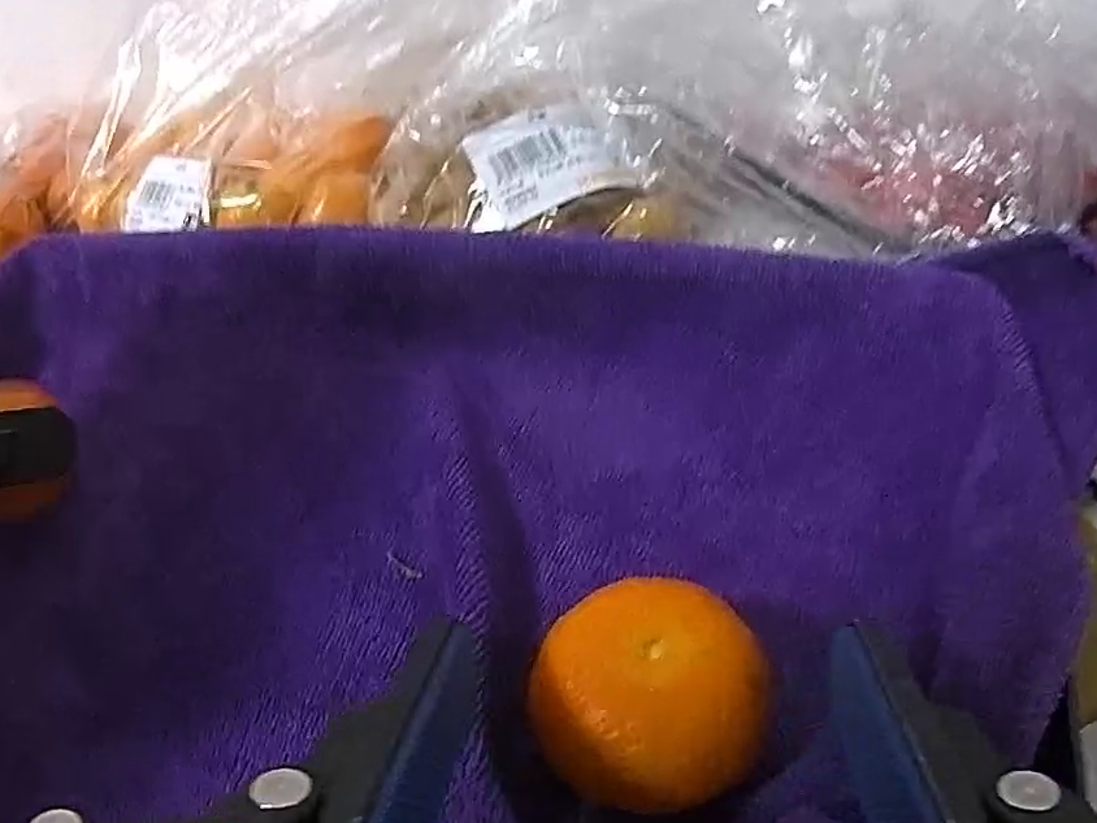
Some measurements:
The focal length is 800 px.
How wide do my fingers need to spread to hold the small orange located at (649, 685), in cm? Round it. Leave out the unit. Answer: 4
